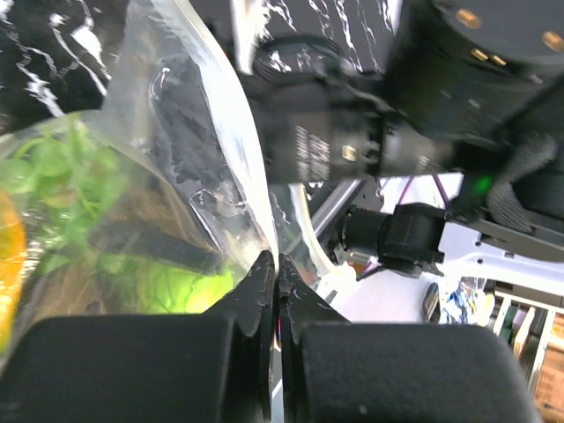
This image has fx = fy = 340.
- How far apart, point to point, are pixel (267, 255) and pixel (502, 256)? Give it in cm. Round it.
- 32 cm
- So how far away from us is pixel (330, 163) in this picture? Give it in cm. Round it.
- 17 cm
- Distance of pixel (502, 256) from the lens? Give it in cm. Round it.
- 35 cm
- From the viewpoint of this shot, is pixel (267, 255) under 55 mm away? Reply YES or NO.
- NO
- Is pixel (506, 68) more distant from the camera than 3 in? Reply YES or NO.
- YES
